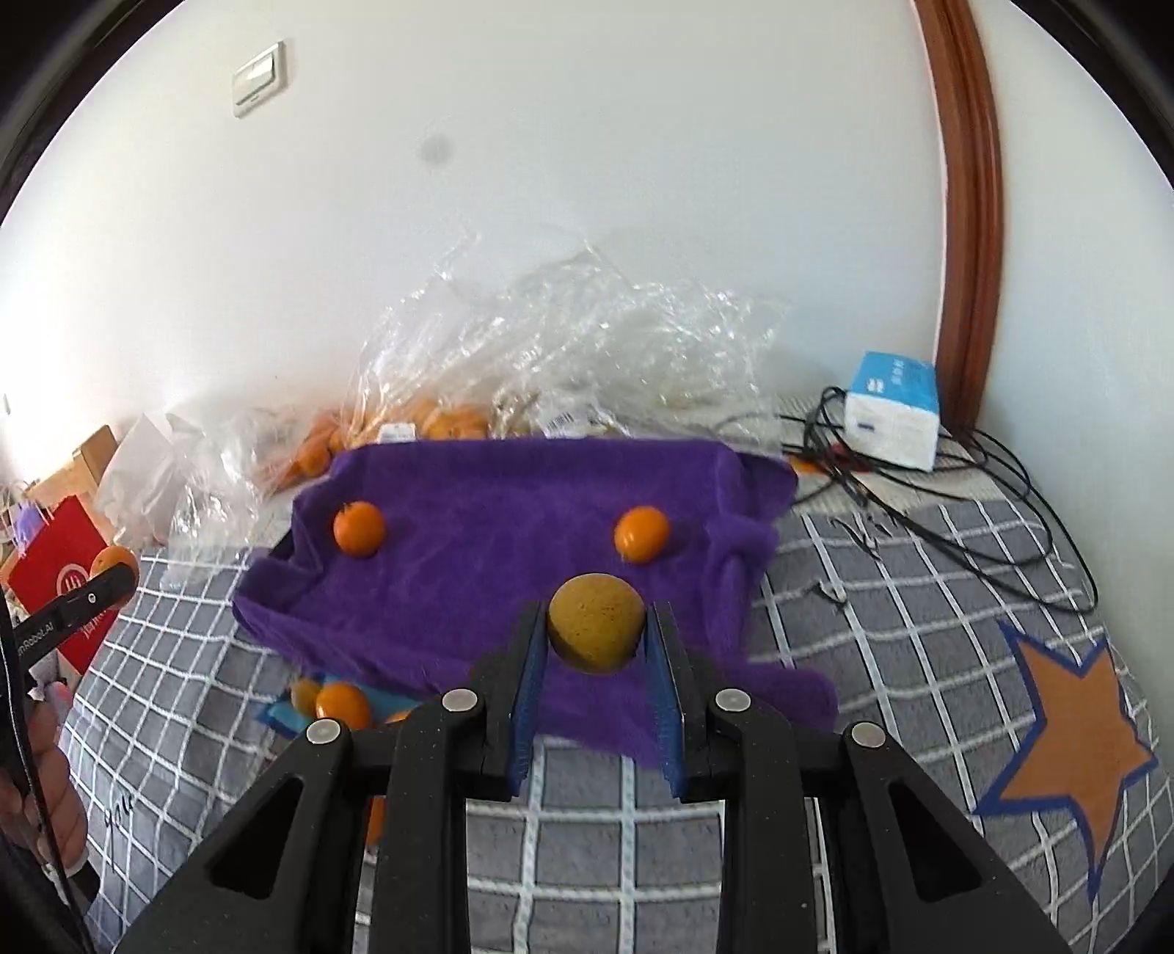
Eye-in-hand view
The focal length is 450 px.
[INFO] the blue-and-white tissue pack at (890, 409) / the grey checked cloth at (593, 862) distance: 0.376 metres
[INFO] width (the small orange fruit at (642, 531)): 0.037 metres
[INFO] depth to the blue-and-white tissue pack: 0.314 metres
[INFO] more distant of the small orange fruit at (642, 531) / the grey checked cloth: The small orange fruit
